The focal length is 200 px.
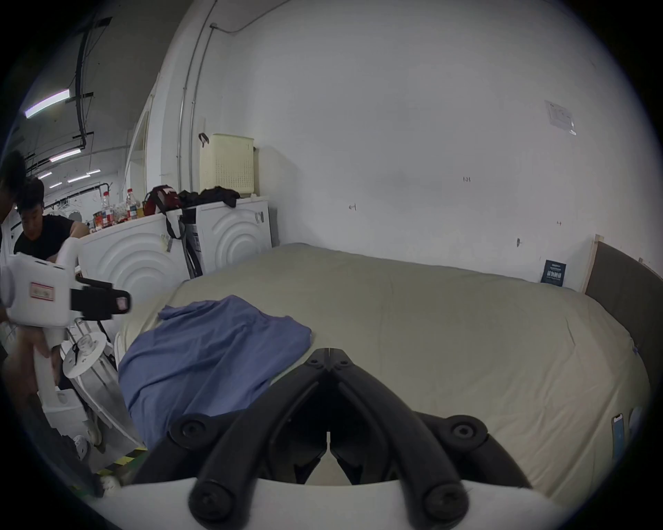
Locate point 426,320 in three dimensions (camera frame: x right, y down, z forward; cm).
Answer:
(26.6, 15.3, 49.4)

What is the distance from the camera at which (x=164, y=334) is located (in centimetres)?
40.6

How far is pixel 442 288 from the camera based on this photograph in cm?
66.1

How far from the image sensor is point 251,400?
11.03 inches

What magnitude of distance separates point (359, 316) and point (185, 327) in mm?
513

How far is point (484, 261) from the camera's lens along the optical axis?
84.0cm

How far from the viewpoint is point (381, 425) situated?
0.048 meters

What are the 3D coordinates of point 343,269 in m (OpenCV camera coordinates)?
(0.054, 0.018, 0.870)

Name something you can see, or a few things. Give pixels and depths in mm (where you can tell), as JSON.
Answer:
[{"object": "phone", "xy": [618, 436]}, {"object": "shirt", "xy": [216, 344], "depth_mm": 406}]

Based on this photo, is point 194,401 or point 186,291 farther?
point 186,291

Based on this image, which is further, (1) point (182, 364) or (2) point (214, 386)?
(1) point (182, 364)

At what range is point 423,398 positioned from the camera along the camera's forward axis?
273mm

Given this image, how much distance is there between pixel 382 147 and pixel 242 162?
3.232ft

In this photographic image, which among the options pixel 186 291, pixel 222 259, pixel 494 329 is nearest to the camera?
pixel 494 329

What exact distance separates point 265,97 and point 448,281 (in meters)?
1.813

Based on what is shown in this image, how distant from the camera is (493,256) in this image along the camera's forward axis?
805mm

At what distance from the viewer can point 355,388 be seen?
0.224ft

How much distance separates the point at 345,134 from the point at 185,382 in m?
1.309
